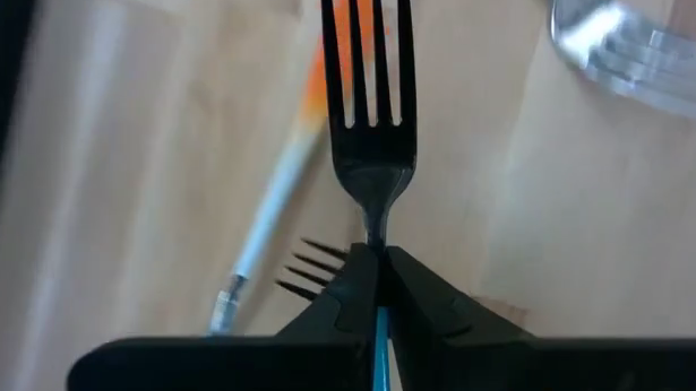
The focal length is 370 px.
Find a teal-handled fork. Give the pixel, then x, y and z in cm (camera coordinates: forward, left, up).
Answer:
(374, 150), at (10.5, -0.7, 1.3)

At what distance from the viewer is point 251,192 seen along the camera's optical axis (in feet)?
0.454

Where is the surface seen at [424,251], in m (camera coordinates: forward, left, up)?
(0.137, -0.029, -0.021)

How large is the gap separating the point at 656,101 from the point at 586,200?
0.044 m

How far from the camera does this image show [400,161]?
105 millimetres

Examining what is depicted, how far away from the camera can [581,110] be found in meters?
0.133

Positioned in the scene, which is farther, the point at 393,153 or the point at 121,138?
the point at 121,138

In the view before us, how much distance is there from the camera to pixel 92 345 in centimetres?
14.2

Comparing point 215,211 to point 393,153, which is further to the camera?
point 215,211

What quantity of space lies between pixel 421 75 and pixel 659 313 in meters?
0.125

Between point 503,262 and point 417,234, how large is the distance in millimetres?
34

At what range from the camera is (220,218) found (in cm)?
13.9

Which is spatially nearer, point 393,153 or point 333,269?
point 393,153

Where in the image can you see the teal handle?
(379, 340)

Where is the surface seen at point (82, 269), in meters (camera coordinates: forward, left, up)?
(0.141, 0.104, -0.029)

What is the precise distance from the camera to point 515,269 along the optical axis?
0.446 ft

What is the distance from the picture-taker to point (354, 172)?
0.346 ft

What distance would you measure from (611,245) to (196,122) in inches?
6.36

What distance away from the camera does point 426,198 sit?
0.136m
